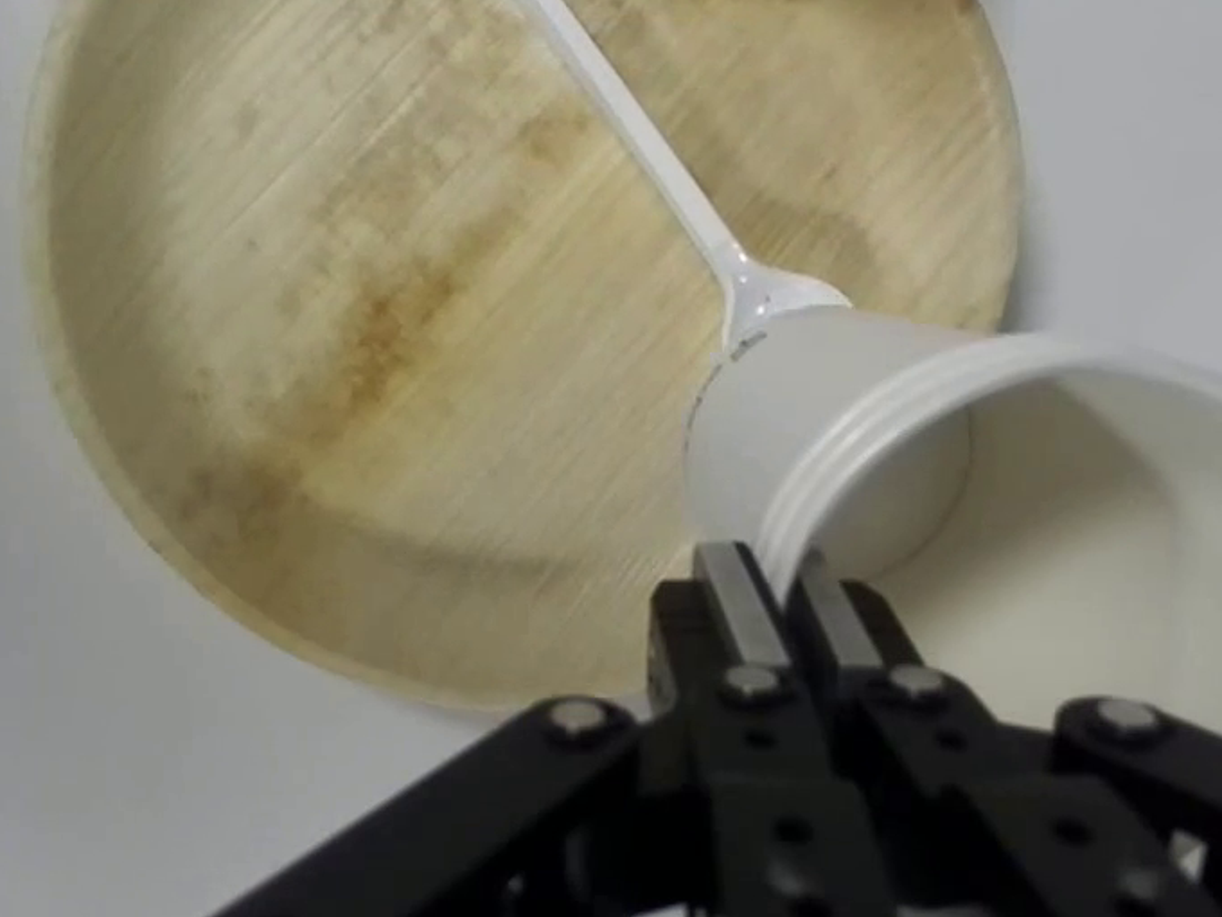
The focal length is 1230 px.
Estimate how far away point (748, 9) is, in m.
0.311
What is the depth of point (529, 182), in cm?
32.9
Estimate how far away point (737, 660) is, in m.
0.134
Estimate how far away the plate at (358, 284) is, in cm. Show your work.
Real size ~ 25.0 cm
Opposite edges: (31, 272), (1014, 272)
Size in pixels = 1014 - 31 = 983 px
Distance = focal length * real size / size in pixels = 1230 * 25.0 / 983 = 31.3 cm
